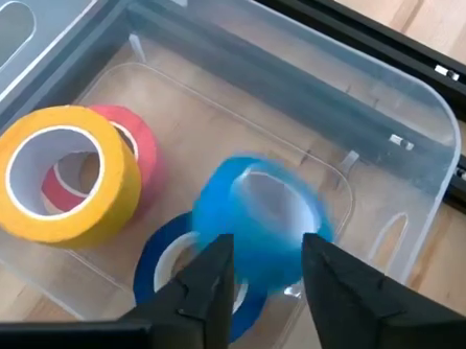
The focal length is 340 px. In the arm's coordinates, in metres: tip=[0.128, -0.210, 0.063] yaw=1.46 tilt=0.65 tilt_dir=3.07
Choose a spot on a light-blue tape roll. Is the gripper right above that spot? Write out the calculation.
Light-blue tape roll: pixel (255, 213)
Spot straight below the gripper: (268, 253)
Offset right in the image ≈ -0.005 m
Offset up in the image ≈ 0.017 m
Image right, in the arm's axes = (cos(yaw), sin(yaw)) = (cos(1.46), sin(1.46)) = (0.111, 0.994)
Image up, in the arm's axes = (-sin(yaw), cos(yaw)) = (-0.994, 0.111)
Move = offset right · image right + offset up · image up = -0.005 · (0.111, 0.994) + 0.017 · (-0.994, 0.111) = (-0.017, -0.003) m
Goal = tip + move = (0.128, -0.210) + (-0.017, -0.003) = (0.111, -0.213) m
Length of the move = √((-0.017)² + (-0.003)²) = 0.017 m
Lined up (within 0.02 m)? 0.017 < 0.02, so yes
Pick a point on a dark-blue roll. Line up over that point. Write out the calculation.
Dark-blue roll: pixel (156, 265)
Spot straight below the gripper: (268, 253)
Offset right in the image ≈ -0.052 m
Offset up in the image ≈ -0.004 m
Image right, in the arm's axes = (cos(yaw), sin(yaw)) = (cos(1.46), sin(1.46)) = (0.111, 0.994)
Image up, in the arm's axes = (-sin(yaw), cos(yaw)) = (-0.994, 0.111)
Move = offset right · image right + offset up · image up = -0.052 · (0.111, 0.994) + (-0.004) · (-0.994, 0.111) = (-0.002, -0.052) m
Goal = tip + move = (0.128, -0.210) + (-0.002, -0.052) = (0.126, -0.262) m
Length of the move = √((-0.002)² + (-0.052)²) = 0.052 m
Lined up already (within 0.02 m)? 0.052 ≥ 0.02, so no
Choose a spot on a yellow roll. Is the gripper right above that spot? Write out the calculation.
Yellow roll: pixel (56, 171)
Spot straight below the gripper: (268, 253)
Offset right in the image ≈ -0.099 m
Offset up in the image ≈ 0.039 m
Image right, in the arm's axes = (cos(yaw), sin(yaw)) = (cos(1.46), sin(1.46)) = (0.111, 0.994)
Image up, in the arm's axes = (-sin(yaw), cos(yaw)) = (-0.994, 0.111)
Move = offset right · image right + offset up · image up = -0.099 · (0.111, 0.994) + 0.039 · (-0.994, 0.111) = (-0.050, -0.094) m
Goal = tip + move = (0.128, -0.210) + (-0.050, -0.094) = (0.078, -0.304) m
Length of the move = √((-0.050)² + (-0.094)²) = 0.106 m
Lined up (within 0.02 m)? 0.106 ≥ 0.02, so no
